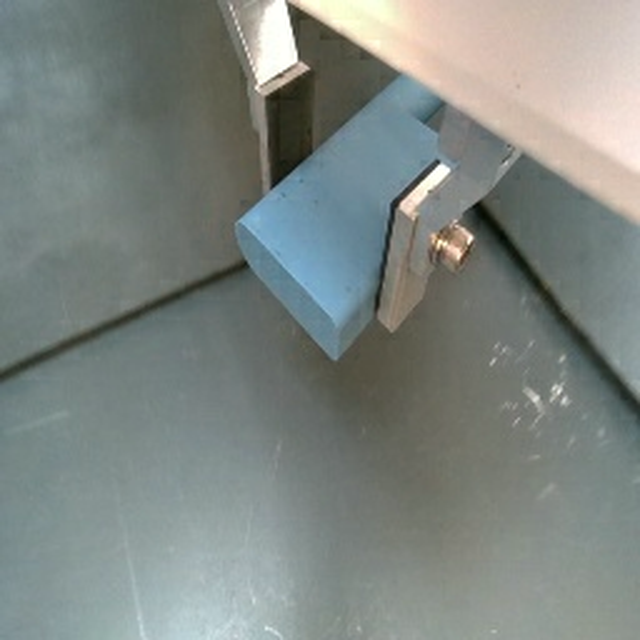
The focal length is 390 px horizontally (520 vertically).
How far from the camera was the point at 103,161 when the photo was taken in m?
0.205

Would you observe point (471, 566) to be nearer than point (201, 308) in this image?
Yes

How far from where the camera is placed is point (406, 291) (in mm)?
127

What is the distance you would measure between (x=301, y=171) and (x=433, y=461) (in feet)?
0.409

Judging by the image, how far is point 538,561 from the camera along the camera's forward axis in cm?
17.7

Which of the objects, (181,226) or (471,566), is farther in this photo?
(181,226)

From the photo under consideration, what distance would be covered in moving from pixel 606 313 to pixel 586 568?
0.335 ft

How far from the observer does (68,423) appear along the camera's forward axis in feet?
0.658

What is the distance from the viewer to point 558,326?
231mm

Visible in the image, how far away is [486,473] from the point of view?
0.194 metres

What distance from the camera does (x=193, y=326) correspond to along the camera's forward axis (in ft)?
0.745

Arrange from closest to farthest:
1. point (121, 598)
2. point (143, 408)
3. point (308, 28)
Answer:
point (121, 598) < point (143, 408) < point (308, 28)

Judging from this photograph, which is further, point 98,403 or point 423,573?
point 98,403

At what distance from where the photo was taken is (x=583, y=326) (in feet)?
0.720

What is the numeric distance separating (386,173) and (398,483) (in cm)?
11.1

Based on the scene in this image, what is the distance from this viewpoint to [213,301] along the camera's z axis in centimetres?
23.5

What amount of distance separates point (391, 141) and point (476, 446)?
0.401 feet

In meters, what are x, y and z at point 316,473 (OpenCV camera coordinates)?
(0.002, 0.056, 0.192)

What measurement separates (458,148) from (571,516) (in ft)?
0.533

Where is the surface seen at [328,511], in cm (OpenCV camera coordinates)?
(0.8, 6.7, 18.5)

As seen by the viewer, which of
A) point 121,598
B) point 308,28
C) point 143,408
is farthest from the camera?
point 308,28

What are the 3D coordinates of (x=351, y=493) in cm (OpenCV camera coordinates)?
(1.9, 6.2, 18.8)

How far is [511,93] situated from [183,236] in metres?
0.195
